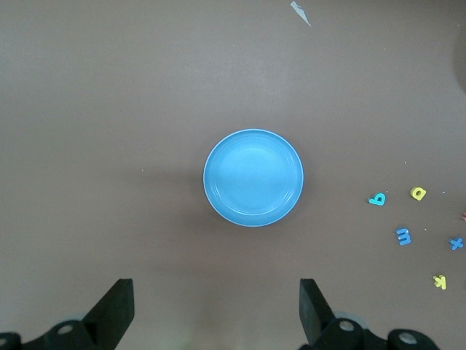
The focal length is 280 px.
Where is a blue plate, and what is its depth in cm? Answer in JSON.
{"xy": [252, 177], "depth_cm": 57.2}
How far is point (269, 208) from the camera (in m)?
0.582
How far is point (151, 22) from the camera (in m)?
0.520
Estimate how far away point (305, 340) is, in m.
0.654
